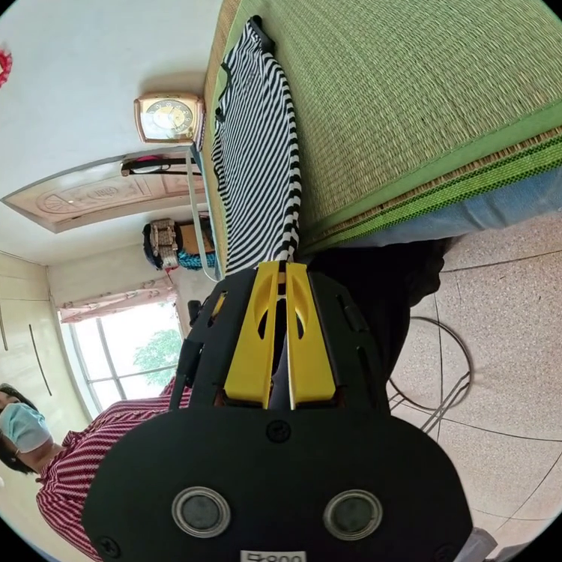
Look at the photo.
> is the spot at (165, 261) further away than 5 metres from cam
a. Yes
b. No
b
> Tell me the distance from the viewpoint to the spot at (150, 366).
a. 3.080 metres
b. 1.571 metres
a
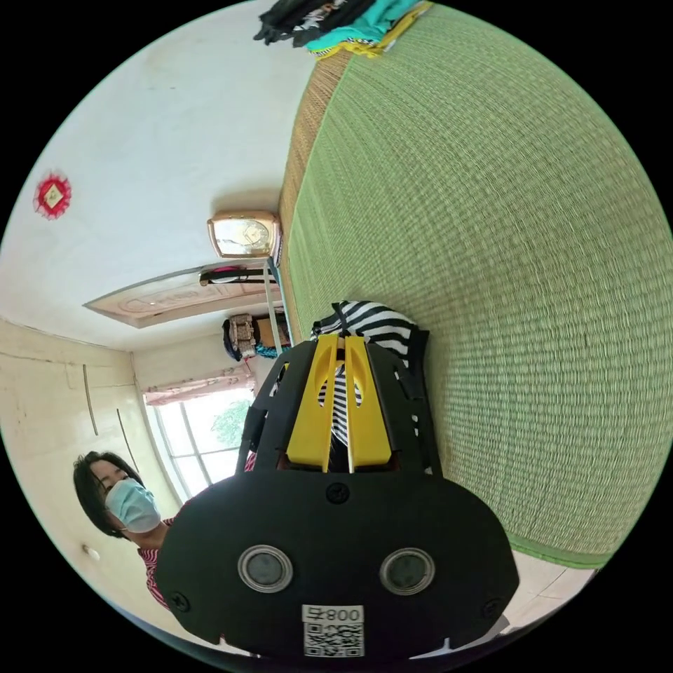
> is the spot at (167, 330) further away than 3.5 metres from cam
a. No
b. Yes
a
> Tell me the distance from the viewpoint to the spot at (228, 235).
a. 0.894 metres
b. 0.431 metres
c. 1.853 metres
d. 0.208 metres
a
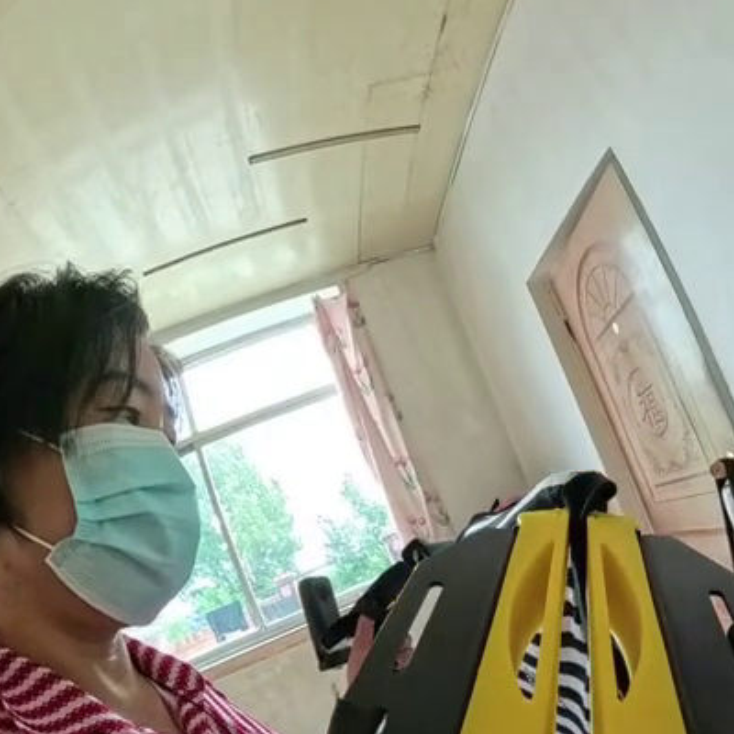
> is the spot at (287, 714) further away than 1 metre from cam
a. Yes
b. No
a
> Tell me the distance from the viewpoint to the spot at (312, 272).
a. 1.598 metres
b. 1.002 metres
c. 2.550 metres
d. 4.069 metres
d
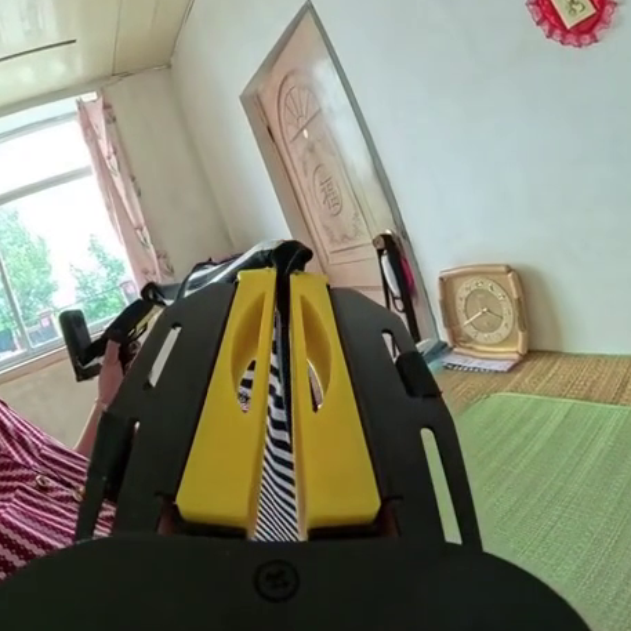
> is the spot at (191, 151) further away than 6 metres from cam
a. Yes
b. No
b
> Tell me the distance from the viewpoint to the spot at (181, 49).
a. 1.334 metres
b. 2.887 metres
b
